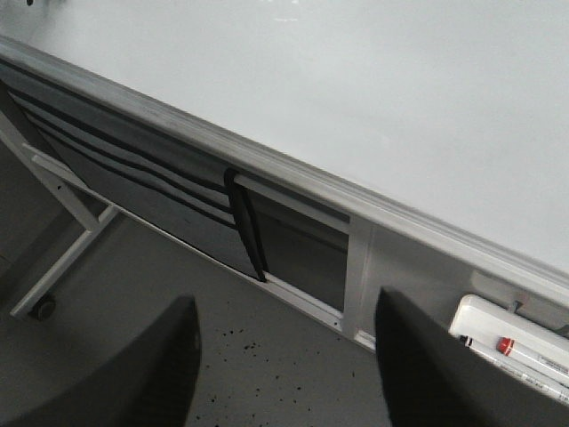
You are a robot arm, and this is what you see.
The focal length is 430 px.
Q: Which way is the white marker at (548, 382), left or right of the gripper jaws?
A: right
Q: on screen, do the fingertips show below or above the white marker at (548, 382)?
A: above
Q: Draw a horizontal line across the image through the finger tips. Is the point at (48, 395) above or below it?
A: below
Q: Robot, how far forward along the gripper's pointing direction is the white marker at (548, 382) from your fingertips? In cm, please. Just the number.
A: 17.6
